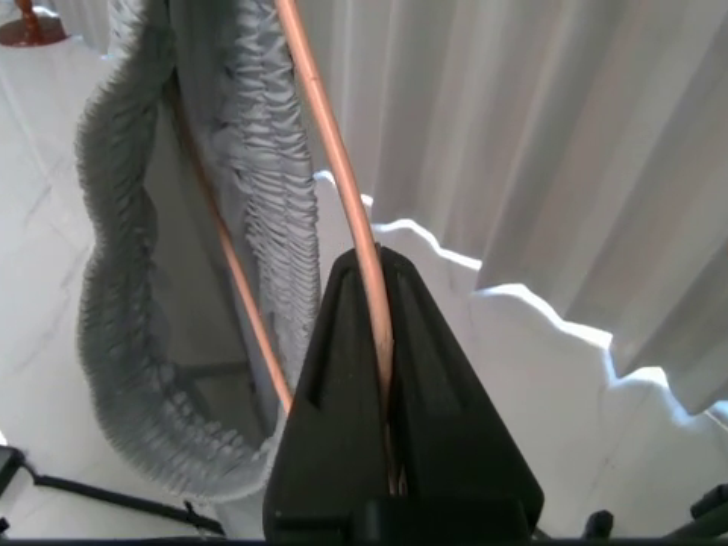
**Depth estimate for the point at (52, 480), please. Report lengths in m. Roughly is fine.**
0.98

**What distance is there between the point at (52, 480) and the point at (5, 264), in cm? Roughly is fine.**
74

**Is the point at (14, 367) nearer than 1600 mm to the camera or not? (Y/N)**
Y

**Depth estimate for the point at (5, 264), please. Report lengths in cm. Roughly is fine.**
138

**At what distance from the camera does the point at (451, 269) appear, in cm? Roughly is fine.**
154

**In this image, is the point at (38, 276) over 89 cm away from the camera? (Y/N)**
Y

